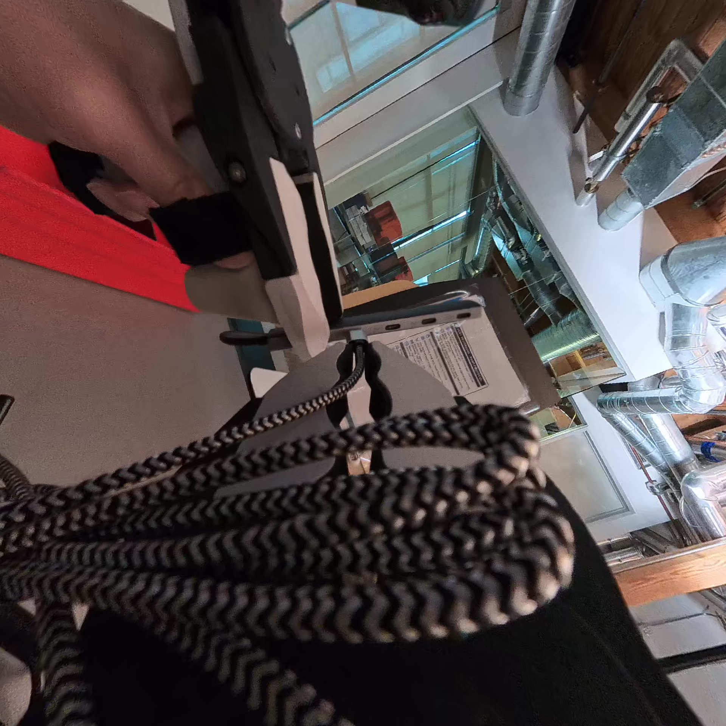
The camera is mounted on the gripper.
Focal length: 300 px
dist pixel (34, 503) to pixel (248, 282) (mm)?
~97 mm
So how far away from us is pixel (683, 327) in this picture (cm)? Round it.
~214 cm
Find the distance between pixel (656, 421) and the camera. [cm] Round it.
~276 cm
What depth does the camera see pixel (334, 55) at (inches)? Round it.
~100 in
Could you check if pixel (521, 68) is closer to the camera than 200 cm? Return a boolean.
false
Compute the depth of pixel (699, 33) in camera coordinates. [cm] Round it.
~198 cm
